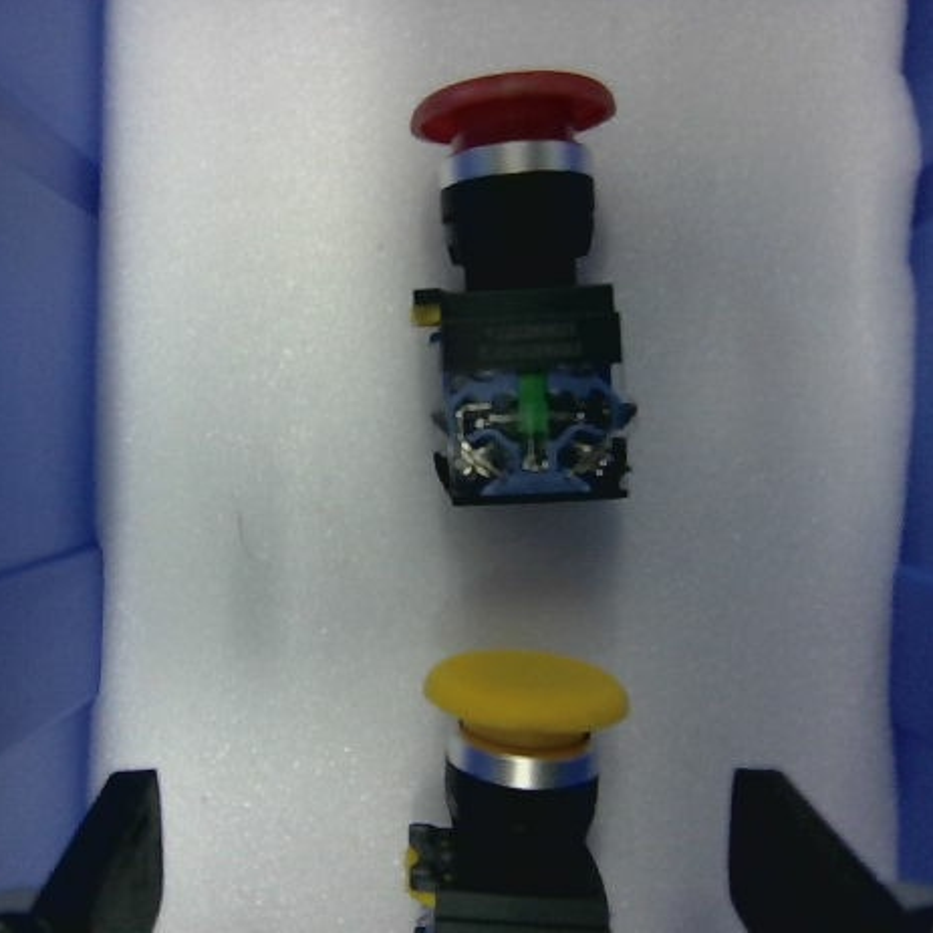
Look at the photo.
how much left or right till im lined up with the yellow-capped button located at (518, 700)
Answer in mm.
13 mm right
how much left or right till im lined up with the red-capped button located at (526, 105)
Answer in mm.
13 mm right
Would a 31 mm advance of the TCP along its approach vector fall short of the yellow-capped button located at (518, 700)?
no
For alignment with the yellow-capped button located at (518, 700), how much vertical motion in the tool frame does the gripper need (mm)?
9 mm up
